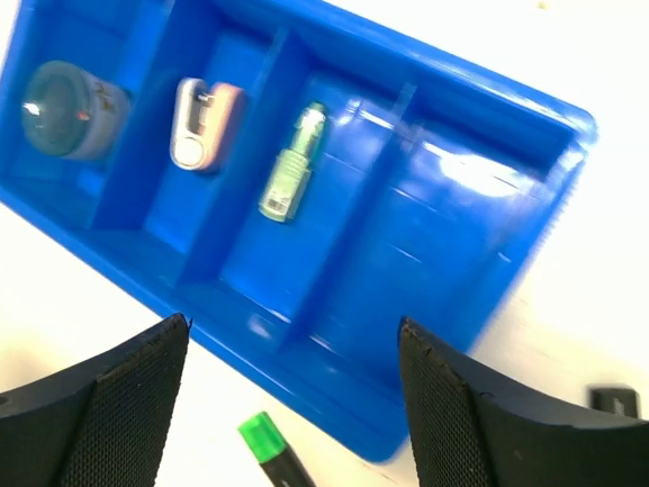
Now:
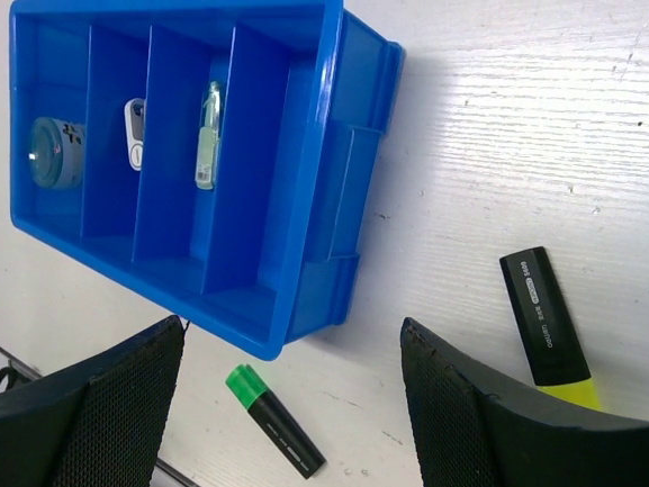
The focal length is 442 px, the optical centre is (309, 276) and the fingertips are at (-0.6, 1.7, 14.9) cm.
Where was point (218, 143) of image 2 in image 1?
[306, 175]
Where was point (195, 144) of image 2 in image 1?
[270, 165]
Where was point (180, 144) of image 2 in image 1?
[258, 160]
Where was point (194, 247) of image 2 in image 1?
[230, 276]
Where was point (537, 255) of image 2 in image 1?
[631, 398]
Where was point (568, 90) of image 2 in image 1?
out of view
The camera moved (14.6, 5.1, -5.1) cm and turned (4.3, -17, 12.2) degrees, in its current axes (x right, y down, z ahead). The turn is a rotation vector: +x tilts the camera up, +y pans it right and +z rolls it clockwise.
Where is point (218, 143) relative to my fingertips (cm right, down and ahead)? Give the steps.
In image 1: (306, 175)
Lens distortion: small
Without the rotation = (306, 175) rotated by (-4.3, 17, -12.2) degrees = (420, 195)
Parallax in x = 420 - 218 = 202 px
Pixels from centre = 420 - 309 = 111 px
Depth = (focal length × move right - pixels from centre × move ahead) / parallax = (442 × 14.6 - 111 × (-5.1)) / 202 = (6453.2 - (-566.1)) / 202 = 7019.3 / 202 = 34.7 cm
Right of the camera = (x - centre x) × depth / focal length = (218 - 309) × 34.7 / 442 = -7.1 cm
Down from the camera = (y - centre y) × depth / focal length = (143 - 276) × 34.7 / 442 = -10.4 cm
Offset = (right, down, depth) - fingertips = (-7.1, -10.4, 34.7) - (-0.6, 1.7, 14.9) = (-6.5, -12.1, 19.8) cm
Between the fingers? no
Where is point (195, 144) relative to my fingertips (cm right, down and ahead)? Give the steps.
In image 1: (270, 165)
Lens distortion: small
Without the rotation = (270, 165) rotated by (-4.3, 17, -12.2) degrees = (382, 195)
Parallax in x = 382 - 195 = 187 px
Pixels from centre = 382 - 309 = 73 px
Depth = (focal length × move right - pixels from centre × move ahead) / parallax = (442 × 14.6 - 73 × (-5.1)) / 187 = (6453.2 - (-372.3)) / 187 = 6825.5 / 187 = 36.5 cm
Right of the camera = (x - centre x) × depth / focal length = (195 - 309) × 36.5 / 442 = -9.4 cm
Down from the camera = (y - centre y) × depth / focal length = (144 - 276) × 36.5 / 442 = -10.9 cm
Offset = (right, down, depth) - fingertips = (-9.4, -10.9, 36.5) - (-0.6, 1.7, 14.9) = (-8.8, -12.6, 21.6) cm
Between the fingers? no
